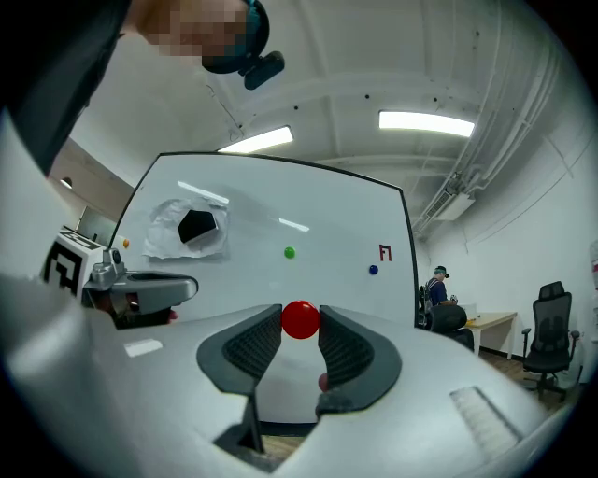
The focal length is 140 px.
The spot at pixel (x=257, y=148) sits 1.653 m from the camera.
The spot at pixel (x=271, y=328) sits 0.083 m from the camera.
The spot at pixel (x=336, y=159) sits 2.359 m from the camera.
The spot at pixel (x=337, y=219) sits 0.451 m from the camera.
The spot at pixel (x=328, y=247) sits 0.412 m from the camera.
